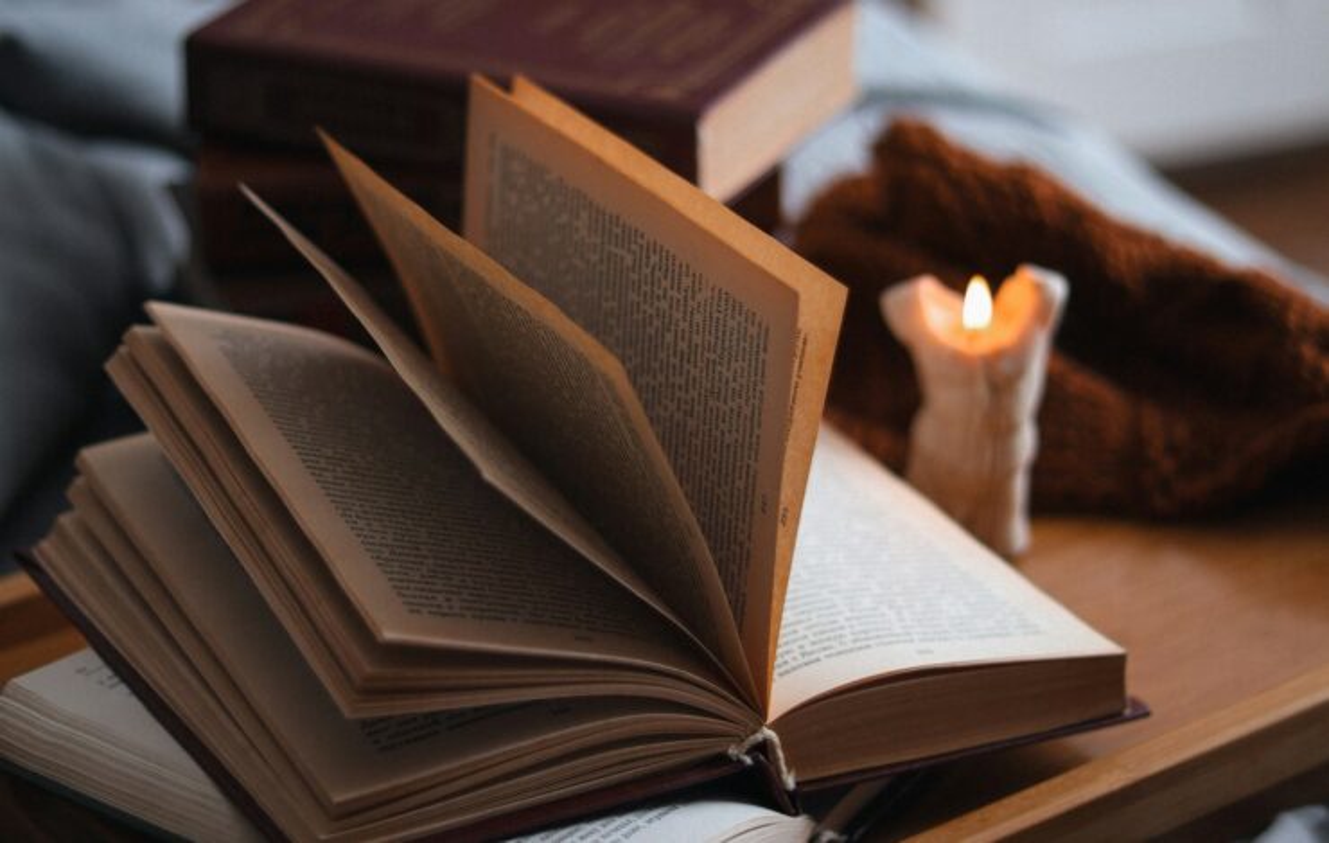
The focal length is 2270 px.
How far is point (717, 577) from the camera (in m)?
0.533
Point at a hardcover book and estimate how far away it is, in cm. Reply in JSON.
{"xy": [543, 527], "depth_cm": 59.1}
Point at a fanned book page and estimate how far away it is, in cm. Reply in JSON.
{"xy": [670, 320], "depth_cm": 56.2}
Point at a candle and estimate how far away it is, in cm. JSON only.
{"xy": [977, 392], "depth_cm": 66.8}
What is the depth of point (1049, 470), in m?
0.737
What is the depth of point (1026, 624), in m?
0.602
